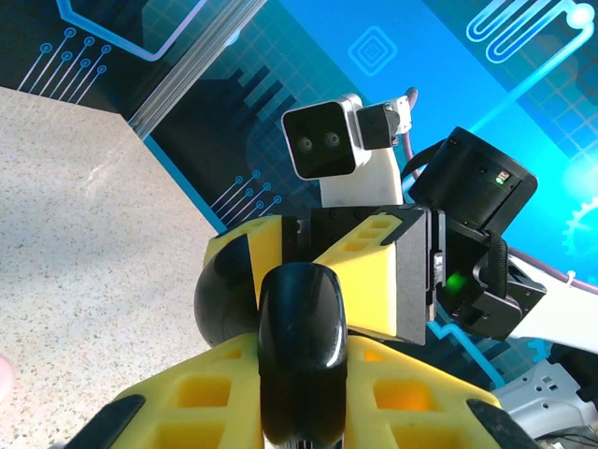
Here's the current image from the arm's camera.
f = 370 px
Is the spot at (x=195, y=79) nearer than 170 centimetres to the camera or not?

Yes.

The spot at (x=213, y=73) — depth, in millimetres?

800

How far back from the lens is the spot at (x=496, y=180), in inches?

9.0

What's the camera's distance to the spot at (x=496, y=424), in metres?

0.055

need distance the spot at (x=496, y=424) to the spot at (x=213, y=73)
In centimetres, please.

85.7

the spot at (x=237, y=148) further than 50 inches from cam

No.

